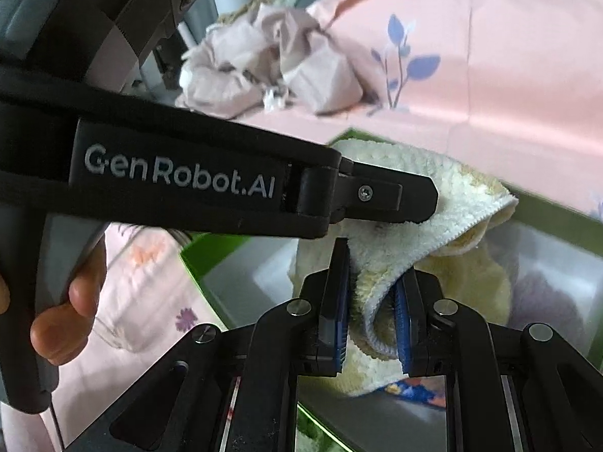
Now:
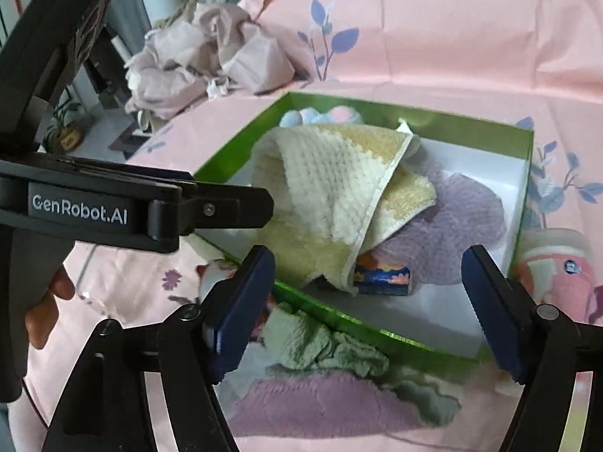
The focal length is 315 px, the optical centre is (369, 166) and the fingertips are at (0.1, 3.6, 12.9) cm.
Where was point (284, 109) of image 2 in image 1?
[348, 137]
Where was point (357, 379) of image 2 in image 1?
out of view
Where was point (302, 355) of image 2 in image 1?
out of view
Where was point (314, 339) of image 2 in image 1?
out of view
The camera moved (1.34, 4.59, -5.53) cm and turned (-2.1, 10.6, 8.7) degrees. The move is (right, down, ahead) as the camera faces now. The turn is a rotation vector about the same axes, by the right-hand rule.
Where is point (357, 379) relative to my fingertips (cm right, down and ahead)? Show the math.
In image 1: out of view, so can't triangulate
Estimated depth ≈ 15.4 cm
Right of the camera ≈ -0.7 cm
Down from the camera ≈ 12.5 cm
From the fingertips = (right, down, depth) - fingertips = (-0.7, 12.5, 15.4) - (0.1, 3.6, 12.9) = (-0.8, 8.9, 2.5) cm
If I closed now, would that point be between the fingertips? no
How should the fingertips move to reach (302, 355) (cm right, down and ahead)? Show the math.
In image 1: out of view, so can't triangulate
Estimated depth ≈ 15.9 cm
Right of the camera ≈ -4.0 cm
Down from the camera ≈ 11.2 cm
From the fingertips = (right, down, depth) - fingertips = (-4.0, 11.2, 15.9) - (0.1, 3.6, 12.9) = (-4.1, 7.6, 3.0) cm
If I closed now, would that point be between the fingertips? no
